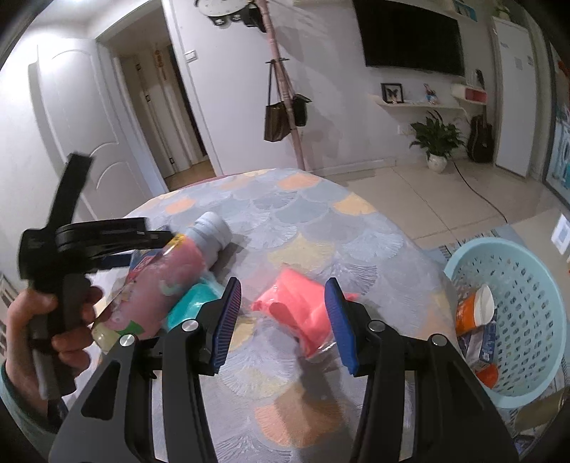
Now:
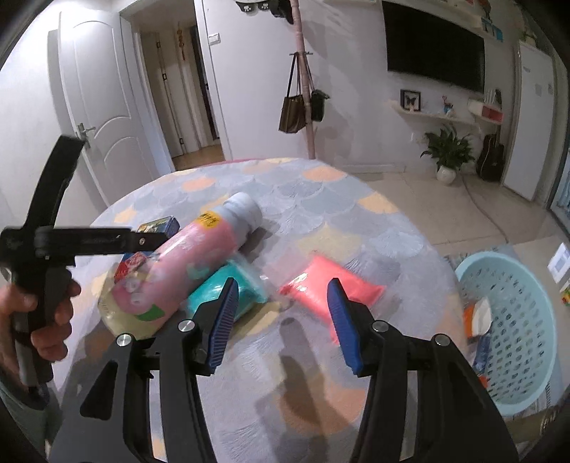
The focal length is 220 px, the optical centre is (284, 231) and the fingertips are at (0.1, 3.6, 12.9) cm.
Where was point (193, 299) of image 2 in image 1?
[171, 317]
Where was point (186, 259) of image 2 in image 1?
[158, 279]
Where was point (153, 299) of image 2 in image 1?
[131, 316]
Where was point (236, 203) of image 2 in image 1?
[204, 223]
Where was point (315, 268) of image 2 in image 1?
[287, 281]
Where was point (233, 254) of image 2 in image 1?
[204, 272]
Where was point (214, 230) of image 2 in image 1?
[183, 251]
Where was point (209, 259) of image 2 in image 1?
[180, 279]
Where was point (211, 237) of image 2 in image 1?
[180, 257]
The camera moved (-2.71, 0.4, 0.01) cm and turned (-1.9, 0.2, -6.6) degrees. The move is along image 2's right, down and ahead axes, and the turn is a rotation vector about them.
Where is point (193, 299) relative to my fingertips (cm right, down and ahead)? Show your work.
Match in image 1: (171, 317)
Lens distortion: too large to triangulate
Estimated depth: about 14.9 cm
Right of the camera: about -6.8 cm
Down from the camera: about 5.0 cm
From the fingertips = (right, down, depth) - fingertips = (-6.8, 5.0, 14.9) - (0.1, 3.6, 12.9) = (-6.9, 1.4, 2.0) cm
Between the fingers? no
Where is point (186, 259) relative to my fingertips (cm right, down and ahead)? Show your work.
Match in image 1: (158, 279)
Lens distortion: too large to triangulate
Estimated depth: about 15.6 cm
Right of the camera: about -7.5 cm
Down from the camera: about 2.1 cm
From the fingertips = (right, down, depth) - fingertips = (-7.5, 2.1, 15.6) - (0.1, 3.6, 12.9) = (-7.6, -1.5, 2.7) cm
Between the fingers? no
